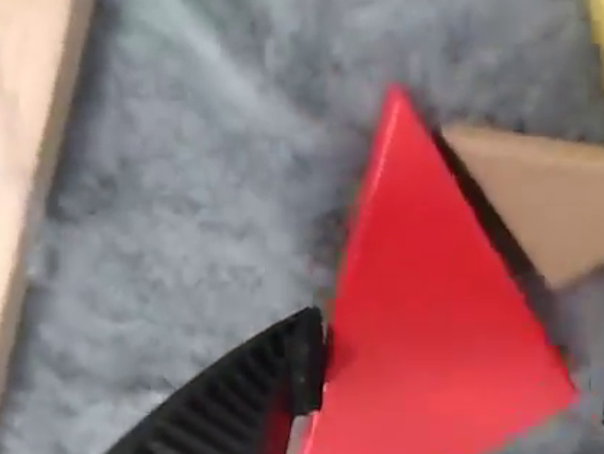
**Question:** How far does the spot at (x=593, y=327) sit from the tan triangle located at (x=577, y=200), in metres? Leave out the unit.
**Answer:** 0.030

**Question:** In this image, is the tan triangle located at (x=577, y=200) over 0.08 m away from the camera? Answer yes or no.
**Answer:** yes

**Question:** What's the camera's distance to the spot at (x=387, y=121), in metres? Leave out the unit.
**Answer:** 0.096

**Question:** Determine the distance from the red triangle located at (x=430, y=331) to the spot at (x=387, y=121). [metres] Leave out the unit.
**Answer:** 0.038

**Question:** How far away from the viewer does the spot at (x=162, y=241) sit, in metres? Leave out the unit.
**Answer:** 0.123

**Question:** How far apart are the spot at (x=498, y=451) and the spot at (x=162, y=241) in real space, point to point, in metres? Leave out the unit.
**Answer:** 0.079

**Question:** Any idea how far the spot at (x=413, y=70) is from the spot at (x=6, y=453), in metres? Leave out the unit.
**Answer:** 0.115

**Question:** For the spot at (x=413, y=70) and the spot at (x=6, y=453), which is farther from the camera?
**Answer:** spot at (x=6, y=453)

